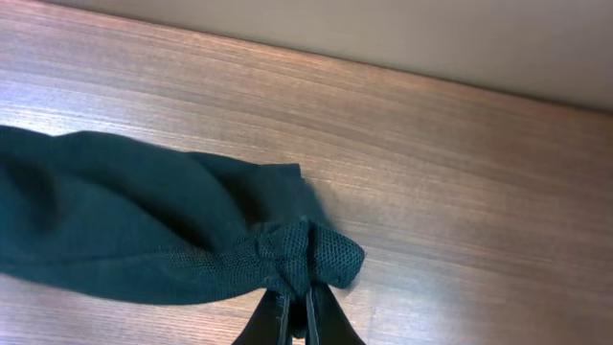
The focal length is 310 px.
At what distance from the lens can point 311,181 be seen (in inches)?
14.86

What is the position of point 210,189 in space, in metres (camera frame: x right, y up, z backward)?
(-0.102, -0.019, -0.342)

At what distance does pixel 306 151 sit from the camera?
385 millimetres

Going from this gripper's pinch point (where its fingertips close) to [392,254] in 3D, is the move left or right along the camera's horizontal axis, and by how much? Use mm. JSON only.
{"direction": "right", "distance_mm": 106}

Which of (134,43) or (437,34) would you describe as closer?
(437,34)

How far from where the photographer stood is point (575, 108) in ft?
1.501

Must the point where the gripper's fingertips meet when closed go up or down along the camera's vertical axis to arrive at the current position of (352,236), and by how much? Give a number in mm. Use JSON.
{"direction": "down", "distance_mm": 42}

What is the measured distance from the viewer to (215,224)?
0.326 m

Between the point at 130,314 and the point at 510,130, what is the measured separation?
52.5cm

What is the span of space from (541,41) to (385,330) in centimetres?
36.4

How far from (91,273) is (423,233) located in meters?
0.370

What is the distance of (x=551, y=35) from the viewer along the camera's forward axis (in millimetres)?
327

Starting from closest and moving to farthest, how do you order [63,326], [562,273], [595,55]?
1. [63,326]
2. [595,55]
3. [562,273]

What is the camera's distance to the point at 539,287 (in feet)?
1.272

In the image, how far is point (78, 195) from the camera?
0.320 metres

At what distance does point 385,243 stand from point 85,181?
34.0cm

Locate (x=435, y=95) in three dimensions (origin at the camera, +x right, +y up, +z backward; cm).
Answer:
(18.3, 10.6, -42.9)

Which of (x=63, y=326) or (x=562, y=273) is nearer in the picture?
(x=63, y=326)

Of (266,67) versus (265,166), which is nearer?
(265,166)

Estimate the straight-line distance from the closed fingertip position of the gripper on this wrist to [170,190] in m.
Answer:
0.276

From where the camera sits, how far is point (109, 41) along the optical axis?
382 millimetres

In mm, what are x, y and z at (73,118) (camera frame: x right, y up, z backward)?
(-266, 62, -355)

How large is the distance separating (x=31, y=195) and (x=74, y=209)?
0.150ft

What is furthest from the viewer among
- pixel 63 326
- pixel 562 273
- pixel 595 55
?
pixel 562 273

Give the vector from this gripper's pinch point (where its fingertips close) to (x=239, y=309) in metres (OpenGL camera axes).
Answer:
(-0.068, -0.113, -0.239)

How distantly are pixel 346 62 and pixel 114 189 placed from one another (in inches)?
12.63

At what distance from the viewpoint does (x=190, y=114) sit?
1.231 ft
